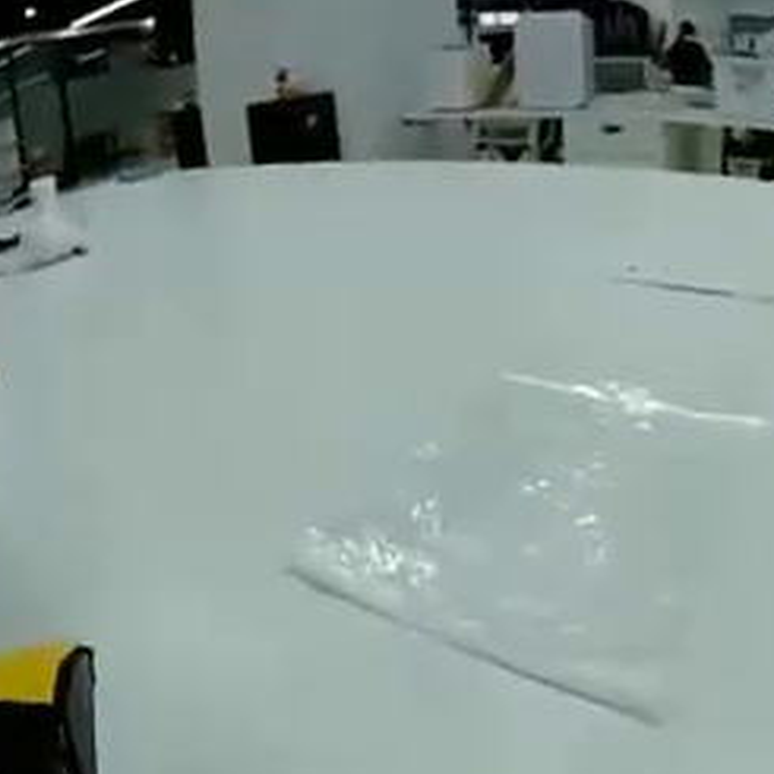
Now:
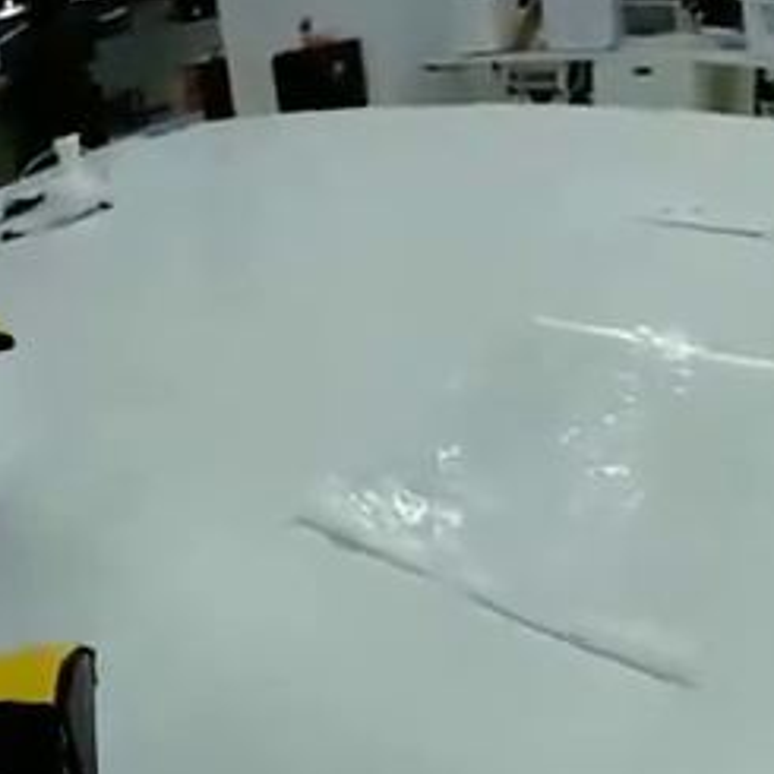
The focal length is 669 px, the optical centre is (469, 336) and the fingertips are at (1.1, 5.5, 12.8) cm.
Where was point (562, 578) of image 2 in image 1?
[537, 623]
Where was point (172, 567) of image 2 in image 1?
[152, 612]
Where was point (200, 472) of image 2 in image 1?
[179, 520]
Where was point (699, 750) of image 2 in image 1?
out of view
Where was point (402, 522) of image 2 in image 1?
[378, 571]
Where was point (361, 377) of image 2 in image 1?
[337, 430]
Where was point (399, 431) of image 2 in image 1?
[374, 483]
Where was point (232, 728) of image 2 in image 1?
[215, 767]
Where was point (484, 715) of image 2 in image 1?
[463, 754]
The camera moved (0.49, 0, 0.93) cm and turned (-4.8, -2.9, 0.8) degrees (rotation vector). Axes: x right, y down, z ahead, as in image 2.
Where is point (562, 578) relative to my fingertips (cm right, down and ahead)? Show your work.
Same point in image 1: (537, 623)
Lens distortion: too large to triangulate
Depth ≈ 23.4 cm
Right of the camera ≈ 3.4 cm
Down from the camera ≈ 8.9 cm
Offset = (right, down, depth) - fingertips = (3.4, 8.9, 23.4) - (1.1, 5.5, 12.8) = (2.3, 3.4, 10.6) cm
Between the fingers? no
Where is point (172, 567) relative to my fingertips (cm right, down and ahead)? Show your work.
Same point in image 1: (152, 612)
Lens distortion: too large to triangulate
Depth ≈ 24.9 cm
Right of the camera ≈ -12.5 cm
Down from the camera ≈ 9.7 cm
Offset = (right, down, depth) - fingertips = (-12.5, 9.7, 24.9) - (1.1, 5.5, 12.8) = (-13.6, 4.2, 12.1) cm
Between the fingers? no
